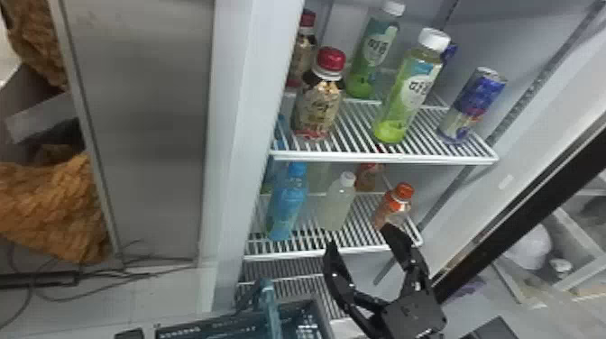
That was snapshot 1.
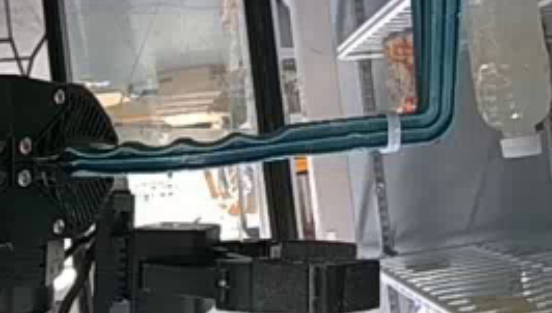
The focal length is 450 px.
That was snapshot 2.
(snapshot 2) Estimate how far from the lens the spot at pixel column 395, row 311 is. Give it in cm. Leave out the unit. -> 61.7
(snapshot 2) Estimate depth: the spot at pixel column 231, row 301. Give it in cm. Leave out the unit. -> 24.0
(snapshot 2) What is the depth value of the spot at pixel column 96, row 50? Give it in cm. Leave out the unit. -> 86.0
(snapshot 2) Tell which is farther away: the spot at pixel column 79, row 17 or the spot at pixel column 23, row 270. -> spot at pixel column 79, row 17
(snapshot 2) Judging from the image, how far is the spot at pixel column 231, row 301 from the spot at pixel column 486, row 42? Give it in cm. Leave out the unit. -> 30.4
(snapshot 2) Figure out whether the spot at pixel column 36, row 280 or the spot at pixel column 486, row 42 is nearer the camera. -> spot at pixel column 36, row 280
